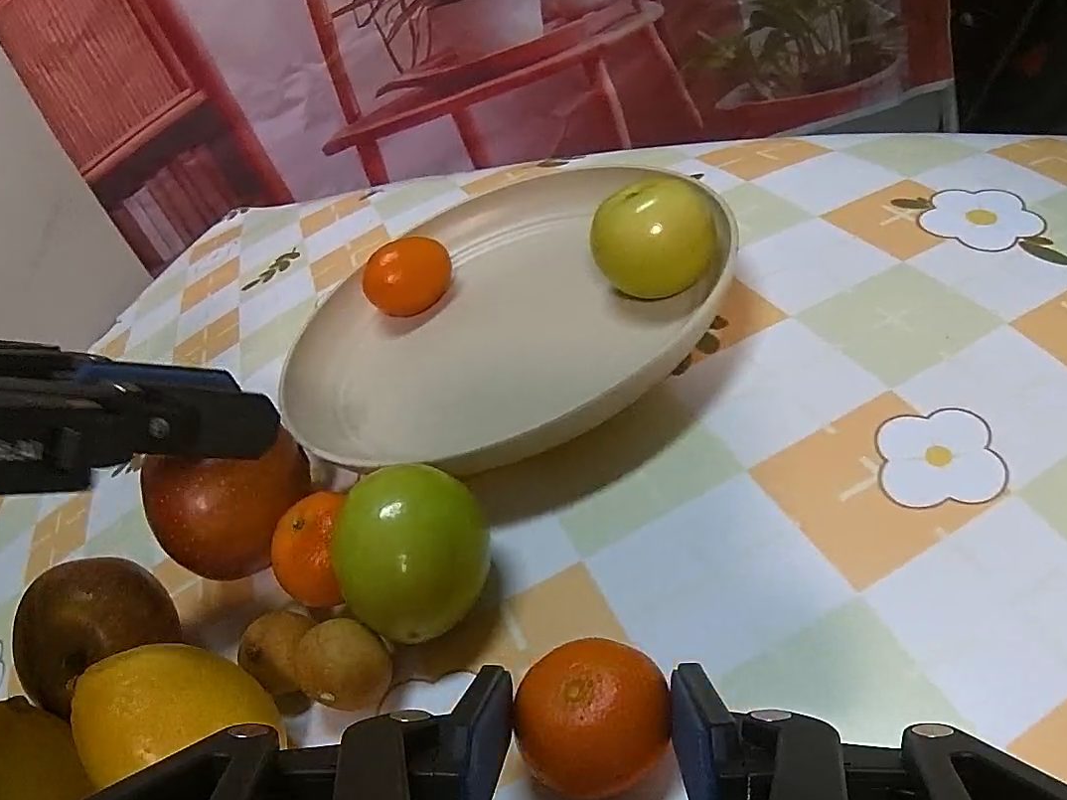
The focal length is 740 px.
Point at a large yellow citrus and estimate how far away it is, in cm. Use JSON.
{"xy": [153, 701], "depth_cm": 16.0}
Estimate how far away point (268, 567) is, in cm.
26.3
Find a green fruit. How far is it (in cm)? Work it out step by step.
Position in the image: (412, 558)
Edge pixels: (384, 468), (439, 634)
Size in the image = sqrt((439 - 384)^2 + (634 - 468)^2) = 175 px
Actual size ≈ 4.9 cm
Depth = focal length * actual size / size in the image = 740 * 4.9 / 175 = 20.7 cm
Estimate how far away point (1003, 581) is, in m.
0.168
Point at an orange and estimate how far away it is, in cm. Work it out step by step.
Position in the image: (594, 701)
Edge pixels: (592, 638), (592, 799)
Size in the image = 799 - 638 = 161 px
Actual size ≈ 3.2 cm
Depth = focal length * actual size / size in the image = 740 * 3.2 / 161 = 14.7 cm
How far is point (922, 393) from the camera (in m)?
0.217
